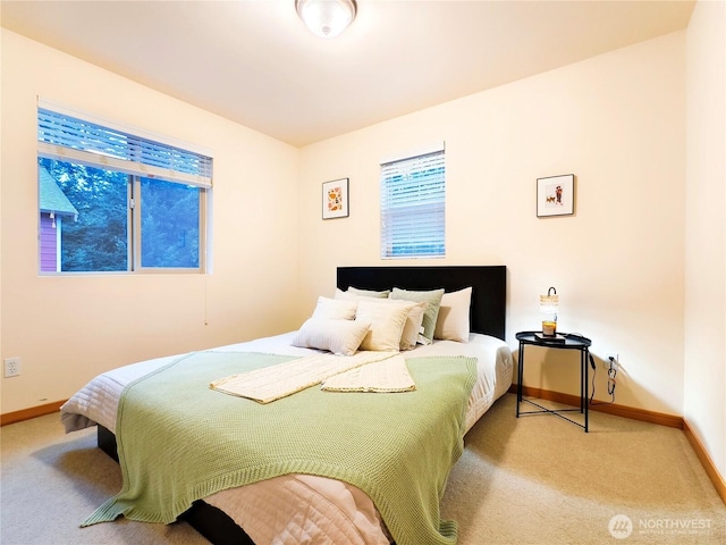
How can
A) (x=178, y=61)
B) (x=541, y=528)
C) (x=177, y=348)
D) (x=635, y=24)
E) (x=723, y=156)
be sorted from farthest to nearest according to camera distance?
(x=177, y=348), (x=178, y=61), (x=635, y=24), (x=723, y=156), (x=541, y=528)

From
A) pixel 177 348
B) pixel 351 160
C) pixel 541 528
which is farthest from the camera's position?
pixel 351 160

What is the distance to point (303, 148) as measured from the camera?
4141 millimetres

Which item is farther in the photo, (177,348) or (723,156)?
(177,348)

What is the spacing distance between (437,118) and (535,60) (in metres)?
0.89

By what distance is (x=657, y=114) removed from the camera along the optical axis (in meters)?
2.20

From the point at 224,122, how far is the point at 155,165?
0.85 meters

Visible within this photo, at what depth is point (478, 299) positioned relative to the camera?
2795mm

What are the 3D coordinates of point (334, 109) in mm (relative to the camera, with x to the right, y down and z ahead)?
(-278, -1564, 3174)

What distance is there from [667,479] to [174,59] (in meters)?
3.94

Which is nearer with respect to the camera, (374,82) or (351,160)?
(374,82)

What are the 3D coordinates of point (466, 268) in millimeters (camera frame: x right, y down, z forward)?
(897, -34, 2855)

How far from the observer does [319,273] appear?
3973 mm

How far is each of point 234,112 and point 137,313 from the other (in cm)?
207

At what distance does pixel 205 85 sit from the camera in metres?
2.77

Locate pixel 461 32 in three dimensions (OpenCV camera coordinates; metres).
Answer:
(0.64, -1.55, 2.14)

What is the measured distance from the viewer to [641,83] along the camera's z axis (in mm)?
2244

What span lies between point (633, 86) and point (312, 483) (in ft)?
9.99

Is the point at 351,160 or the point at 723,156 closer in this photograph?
the point at 723,156

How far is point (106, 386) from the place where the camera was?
5.44 ft

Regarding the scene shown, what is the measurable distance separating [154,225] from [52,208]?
0.70m

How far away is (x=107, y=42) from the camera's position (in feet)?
7.38

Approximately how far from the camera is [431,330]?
2549mm
